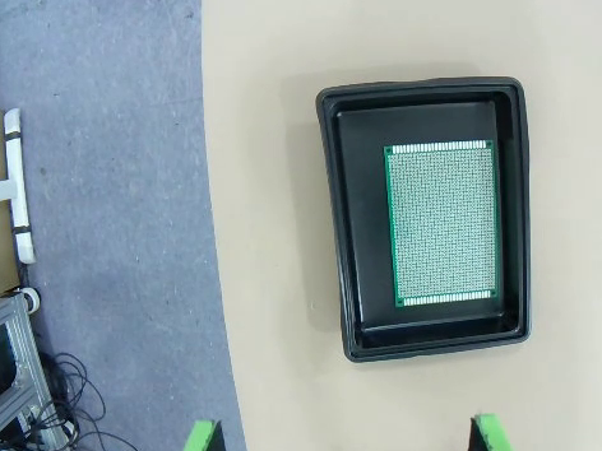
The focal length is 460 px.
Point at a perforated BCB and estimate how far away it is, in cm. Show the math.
Position in the image: (443, 223)
Edge pixels: (438, 143), (450, 300)
Size in pixels = √((450 - 438)² + (300 - 143)²) = 157 px
Real size ≈ 11.8 cm
Depth = focal length × real size / size in pixels = 460 × 11.8 / 157 = 34.6 cm
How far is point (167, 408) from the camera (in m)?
1.38
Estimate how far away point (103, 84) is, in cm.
107.3
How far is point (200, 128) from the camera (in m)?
1.12
